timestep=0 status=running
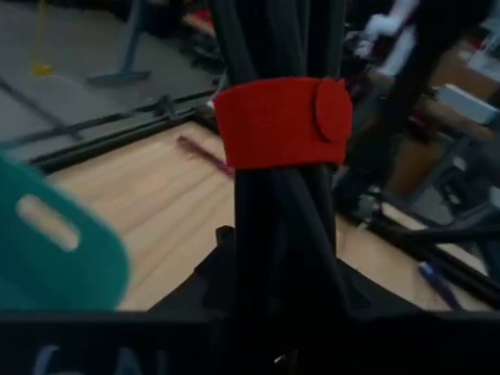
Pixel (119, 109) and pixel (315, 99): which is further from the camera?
pixel (119, 109)
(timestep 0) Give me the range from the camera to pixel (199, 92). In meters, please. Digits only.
3.47
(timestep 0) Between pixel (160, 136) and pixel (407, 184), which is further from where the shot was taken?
pixel (407, 184)
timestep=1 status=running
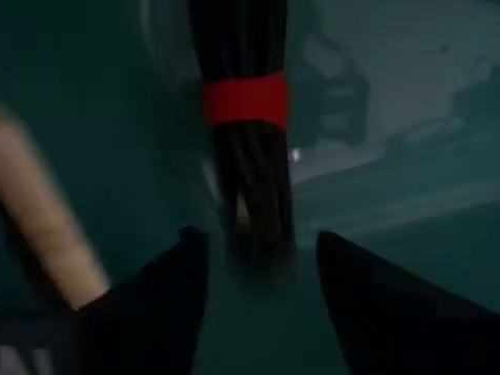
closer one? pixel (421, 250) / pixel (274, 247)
pixel (274, 247)
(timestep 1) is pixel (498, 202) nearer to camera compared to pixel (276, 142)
No
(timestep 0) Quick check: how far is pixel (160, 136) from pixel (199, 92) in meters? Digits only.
3.00
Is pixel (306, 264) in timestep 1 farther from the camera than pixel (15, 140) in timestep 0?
No
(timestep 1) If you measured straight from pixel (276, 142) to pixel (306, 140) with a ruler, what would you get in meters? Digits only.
0.02
